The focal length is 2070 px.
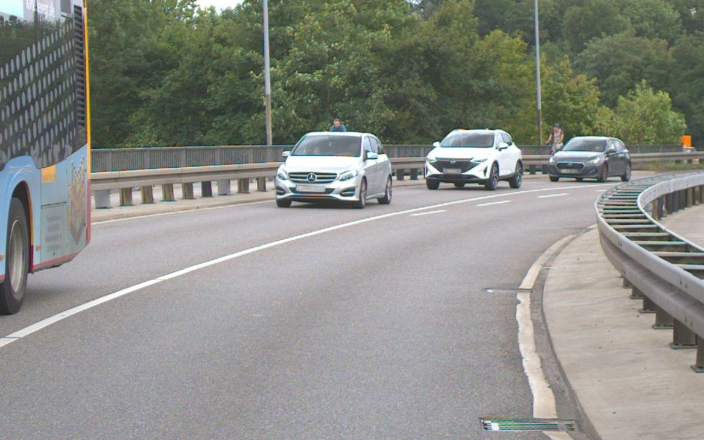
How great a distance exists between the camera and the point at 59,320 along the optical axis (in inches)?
648

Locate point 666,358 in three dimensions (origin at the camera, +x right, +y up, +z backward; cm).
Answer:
(202, -88, -1343)

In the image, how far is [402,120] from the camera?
77112mm

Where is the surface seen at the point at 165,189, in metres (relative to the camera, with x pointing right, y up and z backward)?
(-3.60, 0.57, -39.84)

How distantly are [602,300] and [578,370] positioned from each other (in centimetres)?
529

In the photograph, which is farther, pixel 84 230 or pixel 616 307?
pixel 84 230

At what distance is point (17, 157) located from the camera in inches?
630

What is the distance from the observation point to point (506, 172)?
54.6m

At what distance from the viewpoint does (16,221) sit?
16.0 meters

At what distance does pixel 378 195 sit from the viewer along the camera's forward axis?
4182 cm

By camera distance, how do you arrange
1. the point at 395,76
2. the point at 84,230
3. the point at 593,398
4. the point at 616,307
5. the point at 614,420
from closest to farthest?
the point at 614,420
the point at 593,398
the point at 616,307
the point at 84,230
the point at 395,76

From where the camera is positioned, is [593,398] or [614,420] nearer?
[614,420]

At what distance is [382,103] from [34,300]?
204ft

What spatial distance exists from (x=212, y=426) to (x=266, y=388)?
5.49 ft

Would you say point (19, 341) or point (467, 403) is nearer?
point (467, 403)

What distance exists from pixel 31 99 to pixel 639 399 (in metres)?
7.16

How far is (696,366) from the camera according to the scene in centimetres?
1288

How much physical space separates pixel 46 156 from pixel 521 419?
6.85m

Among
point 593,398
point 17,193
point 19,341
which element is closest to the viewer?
point 593,398

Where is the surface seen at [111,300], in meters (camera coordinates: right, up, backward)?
(-2.16, -0.72, -18.54)

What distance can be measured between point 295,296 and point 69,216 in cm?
268

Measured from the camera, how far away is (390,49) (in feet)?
259

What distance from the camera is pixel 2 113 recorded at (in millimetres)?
16632
